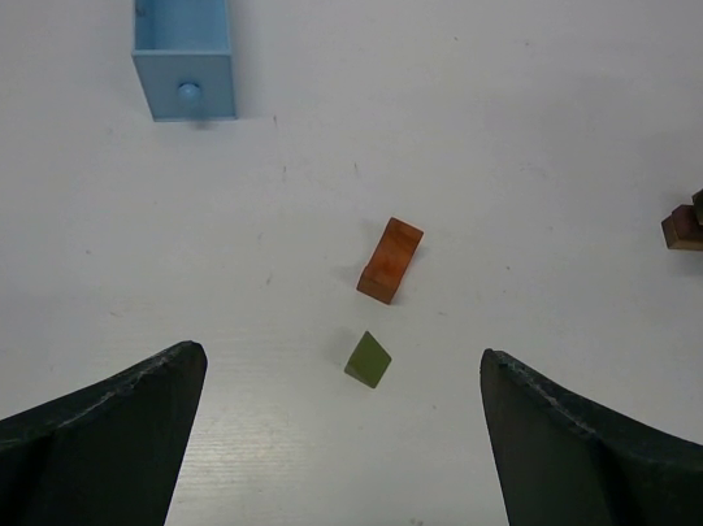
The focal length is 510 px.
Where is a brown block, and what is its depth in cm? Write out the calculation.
Location: (381, 277)
Edges: (372, 297), (408, 225)
Size in the image = sqrt((408 - 372)**2 + (297 - 225)**2) = 80 px
True size ~ 6.5 cm
Depth = focal length * true size / size in the image = 510 * 6.5 / 80 = 41.4 cm
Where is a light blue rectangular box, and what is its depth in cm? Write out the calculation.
Location: (182, 52)
Edges: (133, 52), (230, 52)
Size in the image = 230 - 133 = 97 px
True size ~ 7.1 cm
Depth = focal length * true size / size in the image = 510 * 7.1 / 97 = 37.3 cm
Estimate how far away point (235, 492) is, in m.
0.349
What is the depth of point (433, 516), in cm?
36.3
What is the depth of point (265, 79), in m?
0.480
